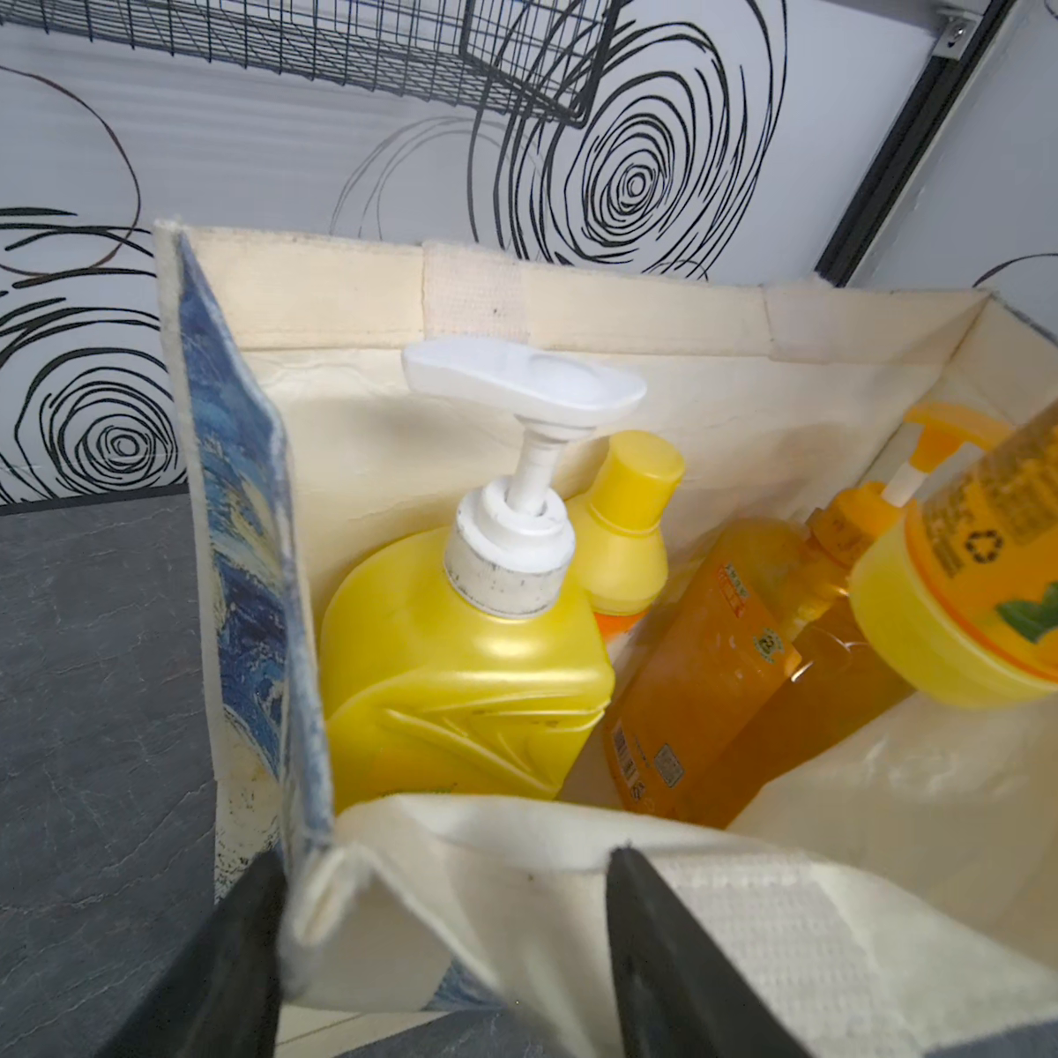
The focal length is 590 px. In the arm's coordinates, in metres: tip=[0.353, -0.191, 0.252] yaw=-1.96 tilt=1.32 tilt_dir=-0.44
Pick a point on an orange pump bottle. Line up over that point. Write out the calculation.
Orange pump bottle: pixel (733, 660)
Spot straight below the gripper: below the picture
Gap right in the picture ≈ 0.155 m
Gap up in the picture ≈ 0.133 m
Picture right, in the arm's axes = (cos(yaw), sin(yaw)) = (cos(-1.96), sin(-1.96)) = (-0.379, -0.925)
Picture up, in the arm's axes = (-sin(yaw), cos(yaw)) = (0.925, -0.379)
Move = gap right × picture right + gap up × picture up = 0.155 × (-0.379, -0.925) + 0.133 × (0.925, -0.379) = (0.064, -0.194) m
Target = tip + move = (0.353, -0.191) + (0.064, -0.194) = (0.417, -0.385) m
Distance to move = √(0.064² + (-0.194)²) = 0.204 m
Lined up to begin with (within 0.02 m)? 0.204 ≥ 0.02, so no
